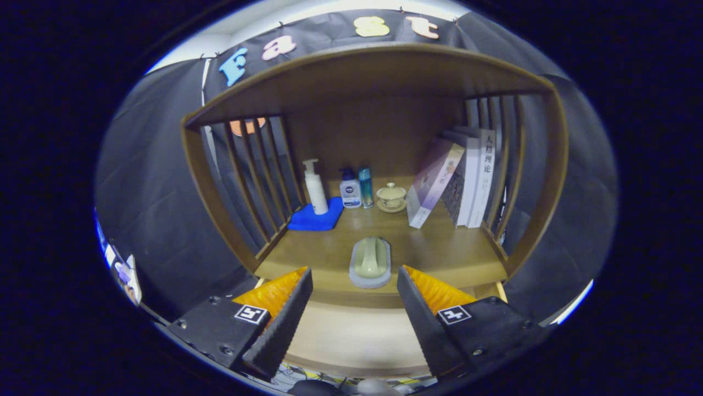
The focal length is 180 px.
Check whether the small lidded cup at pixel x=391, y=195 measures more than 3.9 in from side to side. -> No
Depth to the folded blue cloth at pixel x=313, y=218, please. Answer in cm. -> I'd say 48.1 cm.
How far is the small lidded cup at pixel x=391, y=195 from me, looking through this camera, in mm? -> Approximately 469 mm.
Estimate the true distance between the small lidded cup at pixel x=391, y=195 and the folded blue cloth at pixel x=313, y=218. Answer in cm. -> I'd say 22.6 cm.
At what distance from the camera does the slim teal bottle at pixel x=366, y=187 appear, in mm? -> About 507 mm from the camera.
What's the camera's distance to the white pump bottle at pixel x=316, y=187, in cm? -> Around 48.5 cm.
